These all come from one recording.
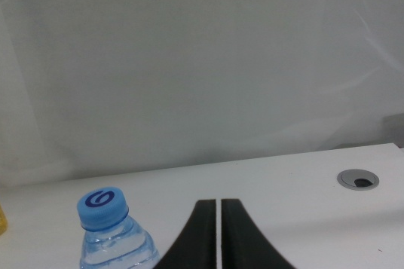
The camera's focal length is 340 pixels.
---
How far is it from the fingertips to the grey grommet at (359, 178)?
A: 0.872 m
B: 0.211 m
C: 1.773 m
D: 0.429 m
D
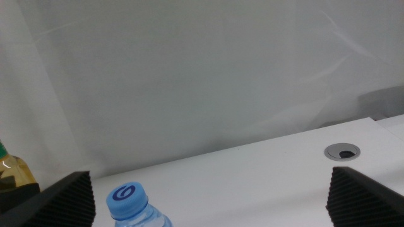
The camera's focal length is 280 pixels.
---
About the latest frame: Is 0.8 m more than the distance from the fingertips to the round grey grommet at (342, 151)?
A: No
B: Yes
B
